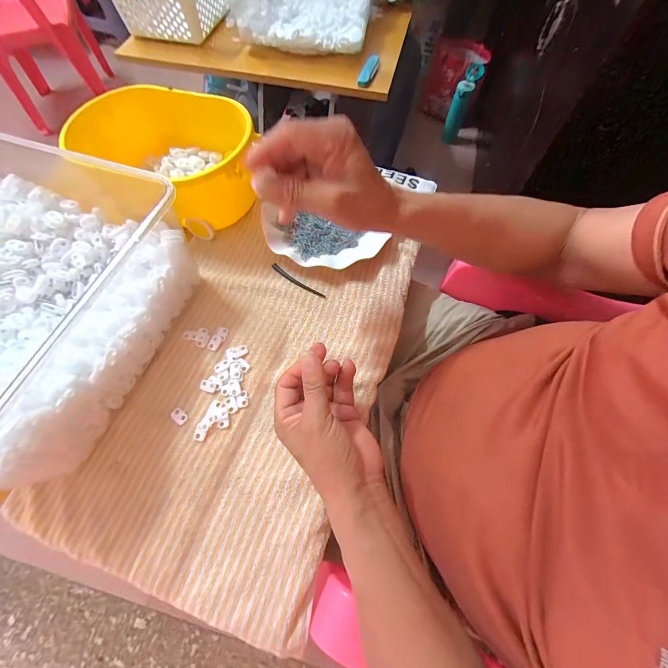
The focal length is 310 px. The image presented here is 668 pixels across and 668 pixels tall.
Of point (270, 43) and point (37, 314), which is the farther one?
point (270, 43)

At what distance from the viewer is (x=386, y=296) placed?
0.403 metres

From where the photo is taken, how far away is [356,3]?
0.646 m

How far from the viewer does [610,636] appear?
0.162m

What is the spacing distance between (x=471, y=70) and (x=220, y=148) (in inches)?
49.64

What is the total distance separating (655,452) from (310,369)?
228 millimetres

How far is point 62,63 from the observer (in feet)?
4.697

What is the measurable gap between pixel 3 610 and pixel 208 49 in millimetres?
1312

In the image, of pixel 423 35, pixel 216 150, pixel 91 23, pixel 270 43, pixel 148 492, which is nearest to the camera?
pixel 148 492

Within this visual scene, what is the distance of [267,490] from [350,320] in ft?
0.690

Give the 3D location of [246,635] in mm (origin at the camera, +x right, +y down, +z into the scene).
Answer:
(-76, 262, 265)

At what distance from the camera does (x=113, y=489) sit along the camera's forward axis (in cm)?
31.2

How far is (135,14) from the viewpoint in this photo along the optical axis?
0.641 metres

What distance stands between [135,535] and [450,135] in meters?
1.671

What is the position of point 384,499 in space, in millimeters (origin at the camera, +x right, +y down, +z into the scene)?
(43, 141, 261)

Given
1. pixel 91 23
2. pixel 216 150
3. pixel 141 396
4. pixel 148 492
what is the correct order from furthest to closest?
1. pixel 91 23
2. pixel 216 150
3. pixel 141 396
4. pixel 148 492

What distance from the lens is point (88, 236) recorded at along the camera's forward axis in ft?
1.164

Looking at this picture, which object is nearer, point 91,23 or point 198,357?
point 198,357

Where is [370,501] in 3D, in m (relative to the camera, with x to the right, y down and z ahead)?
(0.031, 0.138, 0.252)

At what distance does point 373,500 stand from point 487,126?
5.457 feet

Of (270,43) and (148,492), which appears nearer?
(148,492)

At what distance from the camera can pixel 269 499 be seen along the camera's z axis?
0.996ft

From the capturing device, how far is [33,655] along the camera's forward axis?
637 millimetres
